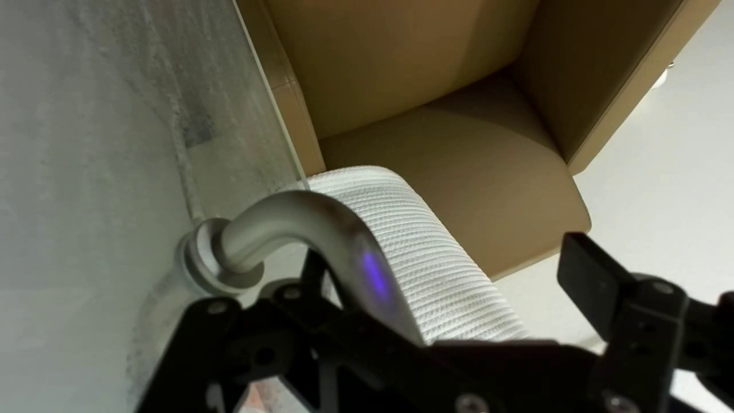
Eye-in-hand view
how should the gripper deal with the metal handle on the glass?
grip it firmly around the bar and pull slowly so the glass isn't jolted.

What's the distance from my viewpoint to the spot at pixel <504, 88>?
~40.2 inches

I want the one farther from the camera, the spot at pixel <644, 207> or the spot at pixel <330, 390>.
the spot at pixel <644, 207>

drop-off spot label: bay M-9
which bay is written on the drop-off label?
the label says bay M-9.

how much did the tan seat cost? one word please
unknown

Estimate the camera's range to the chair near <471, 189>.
~38.3 inches

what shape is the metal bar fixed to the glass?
a curved, rounded tube

